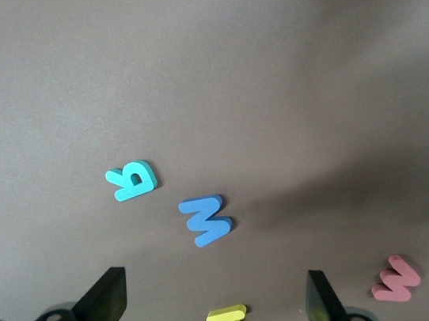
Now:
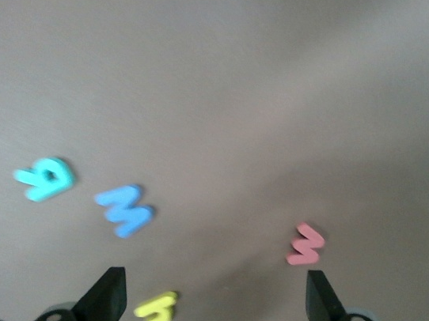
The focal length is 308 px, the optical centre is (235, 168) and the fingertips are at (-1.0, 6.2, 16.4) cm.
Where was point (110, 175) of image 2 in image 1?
[192, 182]
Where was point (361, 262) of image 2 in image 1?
out of view
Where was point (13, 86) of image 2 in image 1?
[107, 86]
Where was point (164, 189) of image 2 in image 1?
[246, 201]
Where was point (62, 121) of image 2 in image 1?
[151, 124]
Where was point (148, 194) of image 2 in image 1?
[229, 205]
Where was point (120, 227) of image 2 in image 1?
[199, 237]
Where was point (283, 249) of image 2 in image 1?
[370, 281]
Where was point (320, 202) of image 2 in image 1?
[421, 236]
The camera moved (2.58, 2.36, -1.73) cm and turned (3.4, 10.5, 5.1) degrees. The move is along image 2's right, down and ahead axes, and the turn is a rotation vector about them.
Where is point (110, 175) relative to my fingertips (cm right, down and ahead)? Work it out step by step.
Match in image 1: (192, 182)
Lens distortion: small
With the camera's turn undone = (192, 182) rotated by (-3.4, -10.5, -5.1) degrees = (134, 208)
Shift in y = 208 - 175 = 33 px
Pixels from centre = 208 - 168 = 40 px
Depth = (focal length * move down - pixels from centre * move ahead) / shift = (308 * 2.36 - 40 * (-1.73)) / 33 = (726.88 - (-69.2)) / 33 = 796.08 / 33 = 24.1 cm
Right of the camera = (x - centre x) * depth / focal length = (110 - 235) * 24.1 / 308 = -9.8 cm
Down from the camera = (y - centre y) * depth / focal length = (175 - 168) * 24.1 / 308 = 0.5 cm
From the fingertips = (right, down, depth) - fingertips = (-9.8, 0.5, 24.1) - (-1.0, 6.2, 16.4) = (-8.8, -5.7, 7.7) cm
Between the fingers? no
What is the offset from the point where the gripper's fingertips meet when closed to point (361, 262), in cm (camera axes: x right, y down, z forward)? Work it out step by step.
Match in image 1: out of view, so can't triangulate
Depth by eye: about 26.4 cm
Right of the camera = (x - centre x) * depth / focal length = (361 - 235) * 26.4 / 308 = 10.8 cm
Down from the camera = (y - centre y) * depth / focal length = (262 - 168) * 26.4 / 308 = 8.1 cm
From the fingertips = (right, down, depth) - fingertips = (10.8, 8.1, 26.4) - (-1.0, 6.2, 16.4) = (11.8, 1.9, 10.0) cm
Between the fingers? no
